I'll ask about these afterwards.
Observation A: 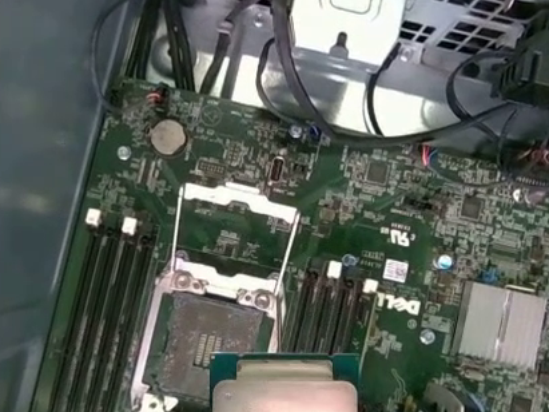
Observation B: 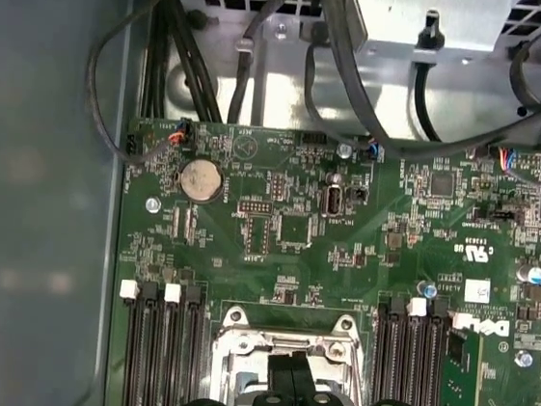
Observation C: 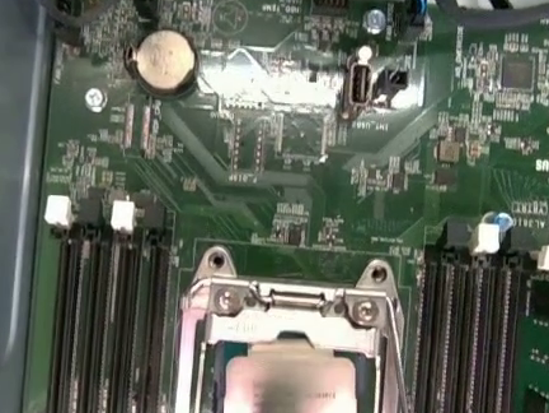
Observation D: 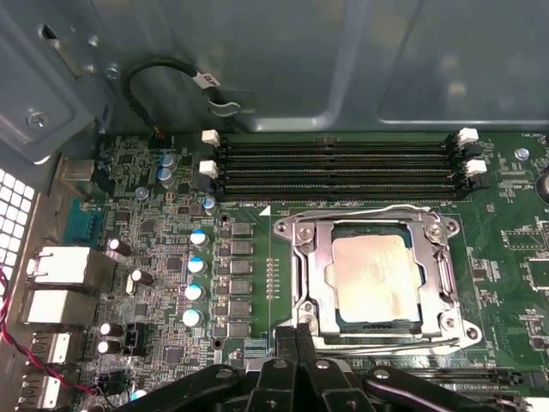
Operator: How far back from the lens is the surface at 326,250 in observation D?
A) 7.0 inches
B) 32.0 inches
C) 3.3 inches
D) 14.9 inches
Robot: A
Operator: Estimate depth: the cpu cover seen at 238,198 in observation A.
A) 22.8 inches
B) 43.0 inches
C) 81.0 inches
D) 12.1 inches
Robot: D
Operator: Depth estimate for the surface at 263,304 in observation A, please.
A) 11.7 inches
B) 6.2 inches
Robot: A
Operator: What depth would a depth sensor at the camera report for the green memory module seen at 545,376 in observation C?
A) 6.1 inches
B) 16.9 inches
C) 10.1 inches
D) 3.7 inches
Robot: A
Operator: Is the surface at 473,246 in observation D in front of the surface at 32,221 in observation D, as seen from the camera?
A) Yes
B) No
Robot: B
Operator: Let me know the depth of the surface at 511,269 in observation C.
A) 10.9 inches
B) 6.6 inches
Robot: B
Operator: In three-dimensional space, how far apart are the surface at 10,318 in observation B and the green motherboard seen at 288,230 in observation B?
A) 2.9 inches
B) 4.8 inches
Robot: B
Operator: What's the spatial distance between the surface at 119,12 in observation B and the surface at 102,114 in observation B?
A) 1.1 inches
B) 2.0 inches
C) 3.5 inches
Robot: B
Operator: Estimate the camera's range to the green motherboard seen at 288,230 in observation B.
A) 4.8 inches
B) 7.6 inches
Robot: B
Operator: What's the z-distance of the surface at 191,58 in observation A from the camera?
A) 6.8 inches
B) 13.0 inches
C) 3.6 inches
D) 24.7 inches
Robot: B
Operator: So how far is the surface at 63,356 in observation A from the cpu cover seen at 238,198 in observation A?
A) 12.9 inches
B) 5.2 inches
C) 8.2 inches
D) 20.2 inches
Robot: B
